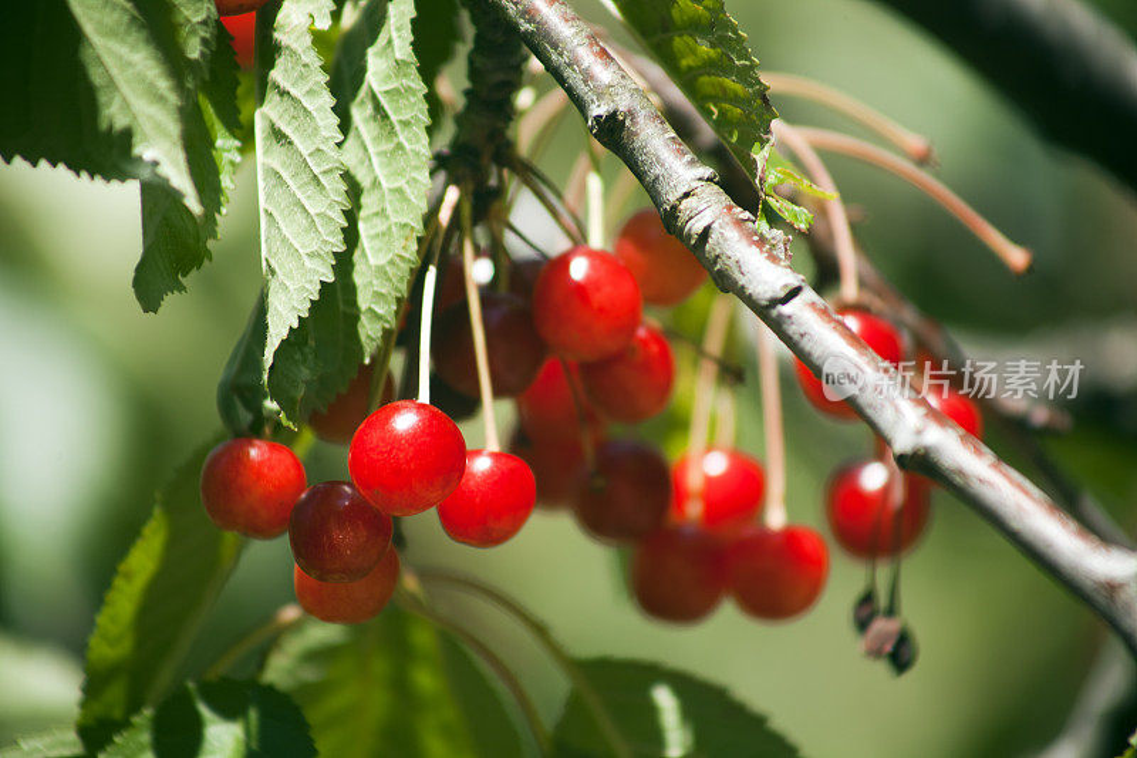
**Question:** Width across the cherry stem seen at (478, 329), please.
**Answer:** 0.2 centimeters

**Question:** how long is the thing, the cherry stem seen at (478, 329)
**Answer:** close to 4.0 centimeters

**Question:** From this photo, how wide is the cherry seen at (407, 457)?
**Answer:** Looks like 1.7 centimeters.

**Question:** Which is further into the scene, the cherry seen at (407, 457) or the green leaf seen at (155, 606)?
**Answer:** The more distant is the green leaf.

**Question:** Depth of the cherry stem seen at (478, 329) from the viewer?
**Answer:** 25.0 centimeters.

